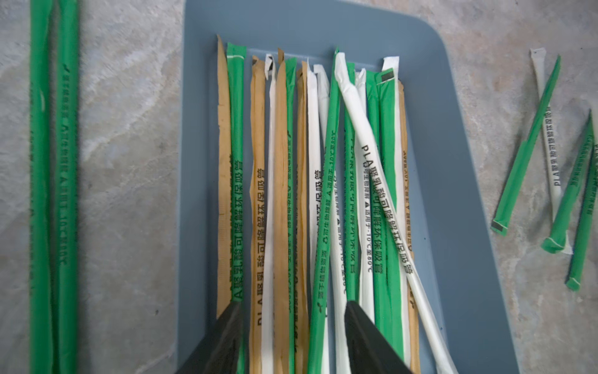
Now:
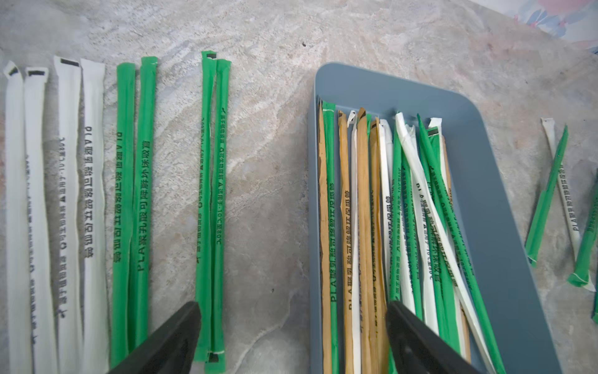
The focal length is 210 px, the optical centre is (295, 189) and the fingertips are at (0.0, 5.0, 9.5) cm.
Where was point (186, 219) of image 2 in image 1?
[17, 234]
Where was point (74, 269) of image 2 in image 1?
out of view
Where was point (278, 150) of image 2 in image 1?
[163, 120]
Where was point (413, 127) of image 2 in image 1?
[363, 72]
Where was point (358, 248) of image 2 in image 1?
[273, 244]
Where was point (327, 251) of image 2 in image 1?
[228, 255]
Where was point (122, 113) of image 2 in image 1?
out of view
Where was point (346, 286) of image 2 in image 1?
[255, 296]
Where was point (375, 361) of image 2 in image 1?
out of view
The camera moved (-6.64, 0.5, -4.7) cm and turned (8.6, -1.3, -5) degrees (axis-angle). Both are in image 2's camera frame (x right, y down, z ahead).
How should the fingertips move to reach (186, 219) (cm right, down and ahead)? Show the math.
Same point in image 1: (17, 234)
Lens distortion: small
Corrected for the turn = (17, 234) rotated by (-8.6, 1.3, 5) degrees = (16, 241)
Parallax in x = 16 - 186 = -170 px
Pixels from centre = 16 - 295 = -279 px
Depth = (focal length * move right - pixels from centre * move ahead) / parallax = (210 * (-6.64) - (-279) * (-4.7)) / (-170) = (-1394.4 - 1311.3) / (-170) = -2705.7 / (-170) = 15.9 cm
Right of the camera ~ -8.2 cm
Down from the camera ~ 2.1 cm
Offset = (right, down, depth) - fingertips = (-8.2, 2.1, 15.9) - (0.0, 5.0, 9.5) = (-8.2, -2.9, 6.4) cm
Between the fingers? no
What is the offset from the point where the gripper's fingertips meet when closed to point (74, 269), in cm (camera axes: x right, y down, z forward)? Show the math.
Same point in image 1: out of view, so can't triangulate
Depth by eye ~ 13.3 cm
Right of the camera ~ -14.0 cm
Down from the camera ~ 4.7 cm
Offset = (right, down, depth) - fingertips = (-14.0, 4.7, 13.3) - (0.0, 5.0, 9.5) = (-14.0, -0.3, 3.8) cm
Between the fingers? no
